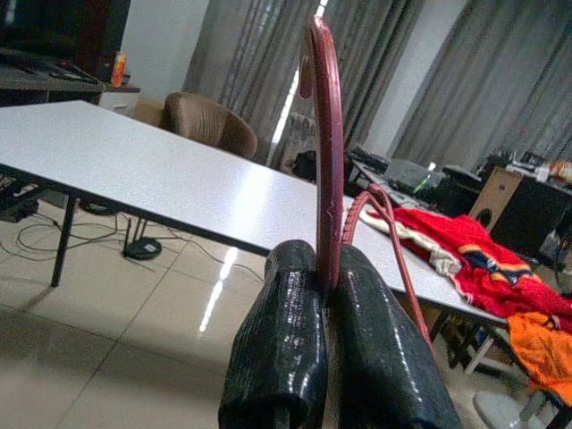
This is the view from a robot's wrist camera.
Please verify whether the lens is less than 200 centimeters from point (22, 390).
Yes
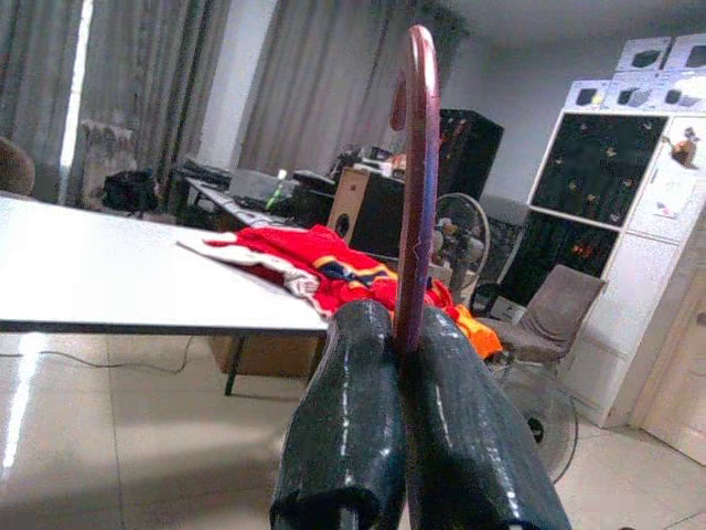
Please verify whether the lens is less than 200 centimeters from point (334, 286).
Yes
